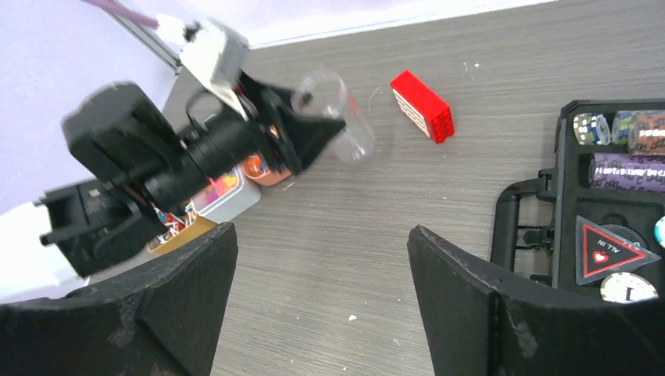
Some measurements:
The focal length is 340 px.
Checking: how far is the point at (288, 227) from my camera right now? roughly 55.1 centimeters
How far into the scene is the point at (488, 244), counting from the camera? roughly 41.9 centimeters
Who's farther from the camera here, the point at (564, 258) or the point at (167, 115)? the point at (167, 115)
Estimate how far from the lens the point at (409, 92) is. roughly 47.6 centimeters
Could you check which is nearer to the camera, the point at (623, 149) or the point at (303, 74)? the point at (623, 149)
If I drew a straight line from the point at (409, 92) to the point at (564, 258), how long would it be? roughly 27.7 centimeters
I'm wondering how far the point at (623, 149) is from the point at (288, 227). roughly 43.4 centimeters
